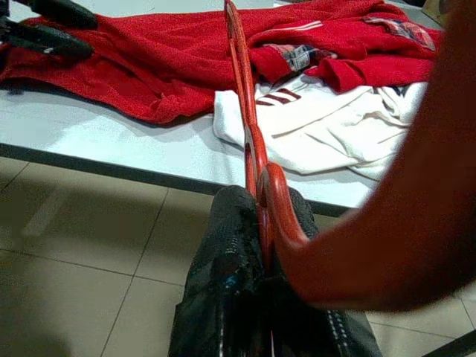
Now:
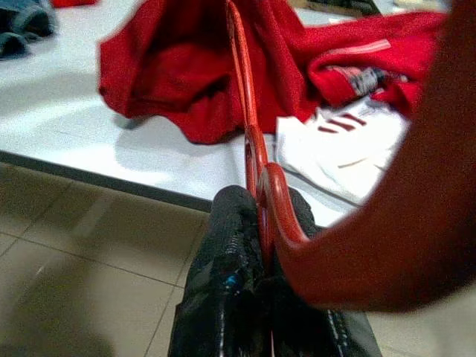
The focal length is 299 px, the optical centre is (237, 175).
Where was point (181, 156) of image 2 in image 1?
[120, 131]
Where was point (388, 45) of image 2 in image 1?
[320, 26]
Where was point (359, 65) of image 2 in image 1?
[293, 43]
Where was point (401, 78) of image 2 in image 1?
[332, 55]
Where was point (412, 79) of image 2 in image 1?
[341, 56]
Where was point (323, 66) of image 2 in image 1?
[260, 43]
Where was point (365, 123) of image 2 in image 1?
[299, 97]
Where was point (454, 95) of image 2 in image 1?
on the gripper
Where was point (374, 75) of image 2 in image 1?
[307, 52]
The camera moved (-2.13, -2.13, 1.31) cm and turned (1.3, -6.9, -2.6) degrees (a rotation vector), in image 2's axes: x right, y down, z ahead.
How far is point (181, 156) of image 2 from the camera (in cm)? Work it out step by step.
In image 1: (120, 131)
Lens distortion: small
Corrected for the turn = (120, 131) rotated by (-1.3, 6.9, 2.6) degrees = (162, 135)
Shift in y = 135 - 156 = -21 px
Pixels from centre = 135 - 175 = -40 px
Depth = (focal length * move down - pixels from centre * move ahead) / shift = (299 * (-2.13) - (-40) * 1.31) / (-21) = (-636.87 - (-52.4)) / (-21) = -584.47 / (-21) = 27.8 cm
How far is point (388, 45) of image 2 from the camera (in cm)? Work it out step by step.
In image 1: (320, 26)
Lens distortion: small
Corrected for the turn = (320, 26) rotated by (-1.3, 6.9, 2.6) degrees = (366, 33)
Shift in x = 366 - 388 = -22 px
Pixels from centre = 366 - 237 = 129 px
Depth = (focal length * move right - pixels from centre * move ahead) / shift = (299 * (-2.13) - 129 * 1.31) / (-22) = (-636.87 - 168.99) / (-22) = -805.86 / (-22) = 36.6 cm
